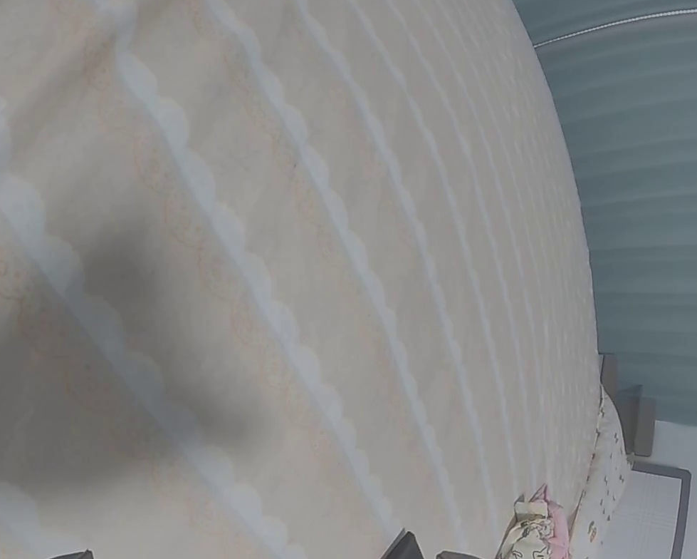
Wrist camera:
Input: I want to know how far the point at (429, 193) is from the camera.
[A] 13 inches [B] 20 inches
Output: A
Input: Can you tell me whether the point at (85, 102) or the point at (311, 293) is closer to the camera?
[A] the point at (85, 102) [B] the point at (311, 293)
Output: A
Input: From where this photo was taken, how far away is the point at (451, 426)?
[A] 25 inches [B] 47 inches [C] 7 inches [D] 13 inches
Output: D
